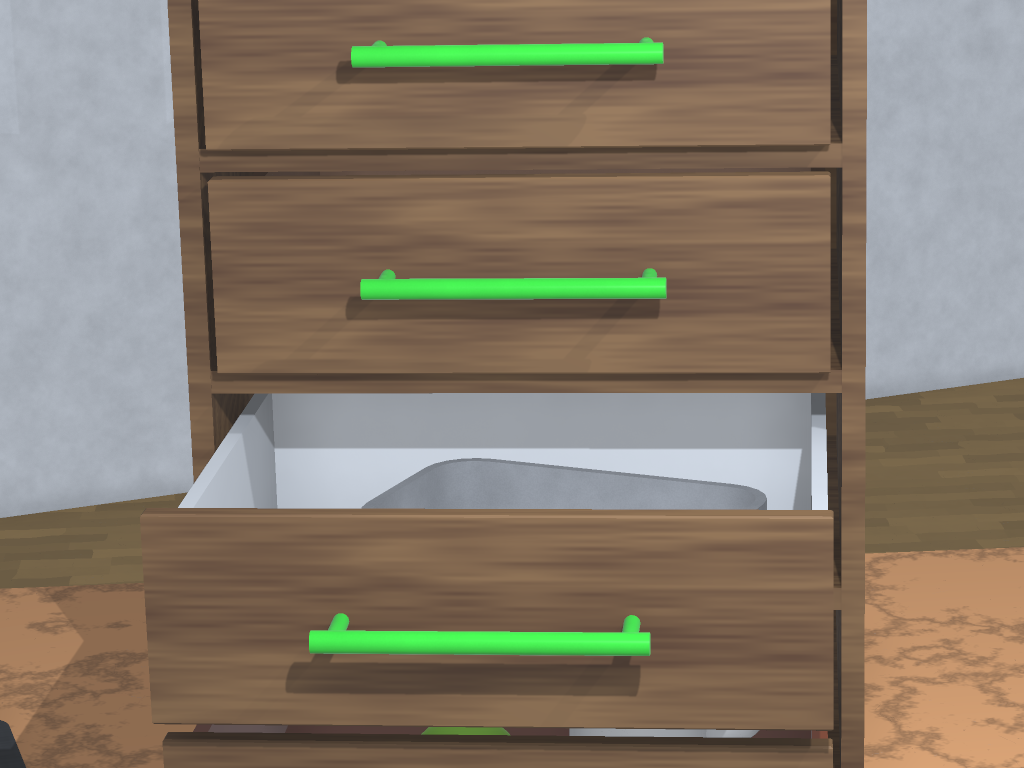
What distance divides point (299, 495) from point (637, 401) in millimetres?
206

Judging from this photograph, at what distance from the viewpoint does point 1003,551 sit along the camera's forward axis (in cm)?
215.0

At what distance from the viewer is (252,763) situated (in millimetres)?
1507

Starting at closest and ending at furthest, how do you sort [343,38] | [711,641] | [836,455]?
1. [711,641]
2. [343,38]
3. [836,455]

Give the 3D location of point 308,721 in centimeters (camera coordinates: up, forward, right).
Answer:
(-16.4, 147.7, -9.9)

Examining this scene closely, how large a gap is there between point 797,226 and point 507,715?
31.6 cm

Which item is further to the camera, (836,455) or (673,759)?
(836,455)

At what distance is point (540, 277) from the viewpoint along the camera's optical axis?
63.77 inches

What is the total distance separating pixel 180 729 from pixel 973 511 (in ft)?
10.592

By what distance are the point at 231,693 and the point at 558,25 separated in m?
0.388

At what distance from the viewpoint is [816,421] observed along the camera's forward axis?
1661 millimetres

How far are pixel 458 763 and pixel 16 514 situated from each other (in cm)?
364.5

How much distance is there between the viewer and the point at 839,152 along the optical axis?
5.248 ft

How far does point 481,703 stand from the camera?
1.466 m

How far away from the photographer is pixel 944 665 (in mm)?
1929

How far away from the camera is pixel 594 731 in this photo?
171.5cm

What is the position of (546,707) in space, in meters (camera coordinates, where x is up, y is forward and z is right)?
(-0.156, 1.463, 0.017)

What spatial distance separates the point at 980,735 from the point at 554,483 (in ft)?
1.152

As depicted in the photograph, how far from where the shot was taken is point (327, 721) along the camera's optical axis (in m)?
1.476

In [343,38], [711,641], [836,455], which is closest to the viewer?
[711,641]

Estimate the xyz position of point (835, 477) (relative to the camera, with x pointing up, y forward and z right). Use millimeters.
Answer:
(-57, 1864, 198)

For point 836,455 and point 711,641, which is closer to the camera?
point 711,641
